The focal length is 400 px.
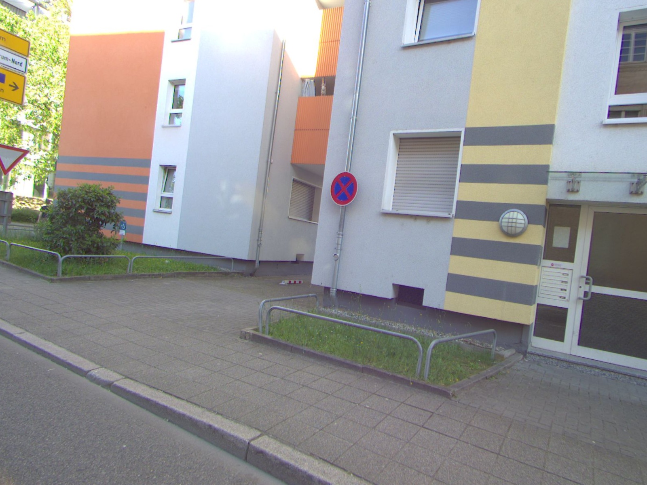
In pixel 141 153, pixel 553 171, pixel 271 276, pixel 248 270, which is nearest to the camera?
pixel 553 171

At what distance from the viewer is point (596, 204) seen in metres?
5.48

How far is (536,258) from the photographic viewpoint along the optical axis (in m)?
5.49

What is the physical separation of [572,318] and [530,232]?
1372mm

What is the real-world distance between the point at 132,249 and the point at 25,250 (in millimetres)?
4168

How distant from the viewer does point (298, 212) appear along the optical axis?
14.7 metres

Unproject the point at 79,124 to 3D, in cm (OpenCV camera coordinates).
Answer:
(-944, -441, 1620)

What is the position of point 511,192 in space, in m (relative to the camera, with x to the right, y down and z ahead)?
(2.78, -0.71, 5.76)

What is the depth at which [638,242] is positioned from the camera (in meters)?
6.71

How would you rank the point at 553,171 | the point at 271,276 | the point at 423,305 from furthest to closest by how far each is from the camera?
the point at 271,276
the point at 423,305
the point at 553,171

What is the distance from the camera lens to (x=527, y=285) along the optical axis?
5573 mm

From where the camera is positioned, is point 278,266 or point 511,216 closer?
point 511,216

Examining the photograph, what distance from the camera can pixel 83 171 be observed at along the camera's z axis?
52.3 ft

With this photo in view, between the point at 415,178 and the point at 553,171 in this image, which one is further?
the point at 415,178

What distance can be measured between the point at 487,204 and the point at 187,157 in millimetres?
10332

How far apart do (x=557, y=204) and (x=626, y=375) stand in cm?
241

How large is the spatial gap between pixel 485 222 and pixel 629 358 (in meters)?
2.62

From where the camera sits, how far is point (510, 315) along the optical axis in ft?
18.5

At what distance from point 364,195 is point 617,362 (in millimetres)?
4501

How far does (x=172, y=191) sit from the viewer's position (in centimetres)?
1410

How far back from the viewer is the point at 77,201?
30.6 ft

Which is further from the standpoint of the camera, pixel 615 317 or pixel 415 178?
pixel 415 178

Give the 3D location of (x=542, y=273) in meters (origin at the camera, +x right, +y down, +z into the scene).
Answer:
(3.32, 0.46, 5.84)
